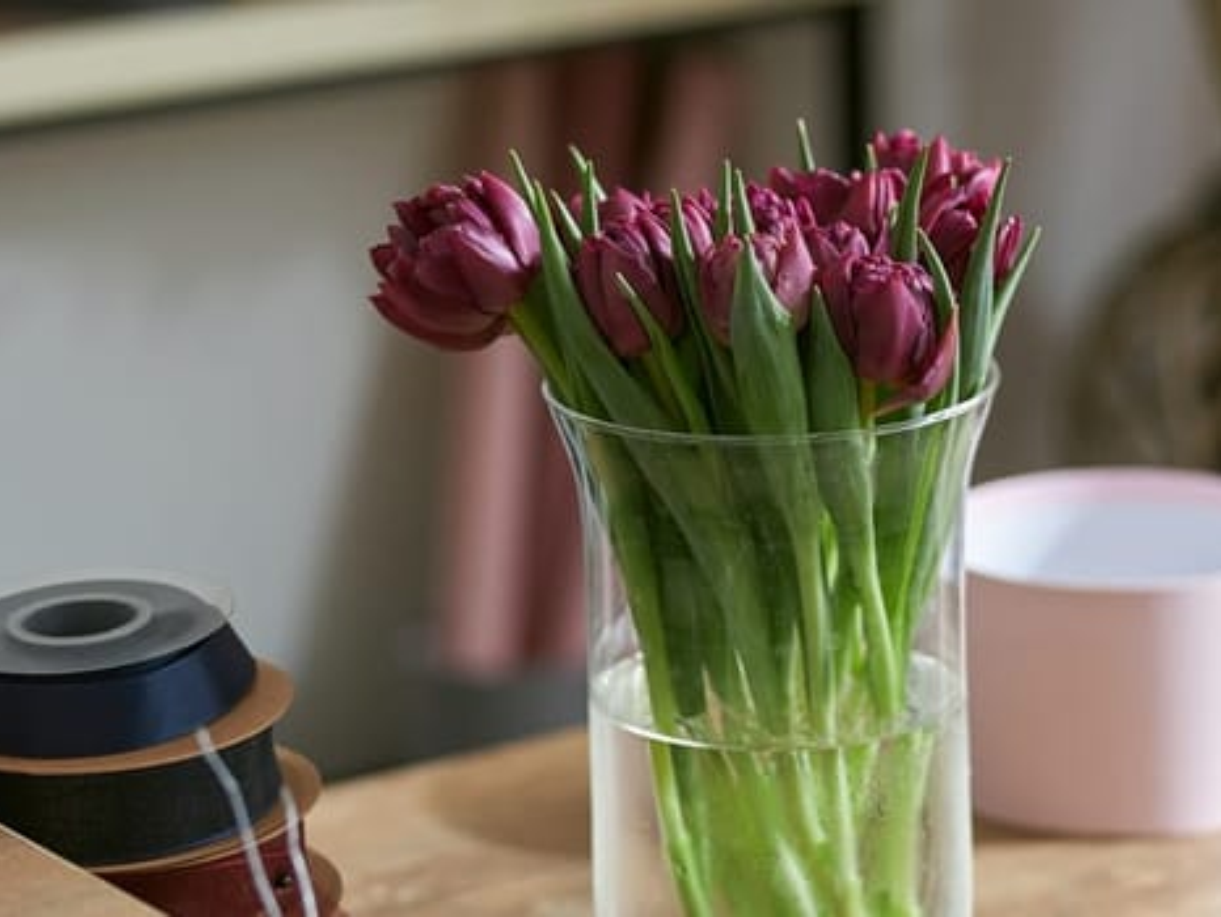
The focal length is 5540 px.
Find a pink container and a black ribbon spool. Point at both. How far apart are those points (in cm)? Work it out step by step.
Pink container: at (1143, 651), depth: about 194.6 cm
Black ribbon spool: at (127, 787), depth: about 172.8 cm
Difference in the image plane: about 33.2 cm
Depth difference = 194.6 - 172.8 = 21.8 cm
Straight-line distance = sqrt(difference in the image plane^2 + depth difference^2) = sqrt(33.2^2 + 21.8^2) = 39.7 cm
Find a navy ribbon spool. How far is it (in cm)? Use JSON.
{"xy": [87, 669], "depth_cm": 171.7}
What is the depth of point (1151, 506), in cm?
207.6
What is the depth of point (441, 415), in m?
3.398
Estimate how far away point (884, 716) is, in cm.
173.5
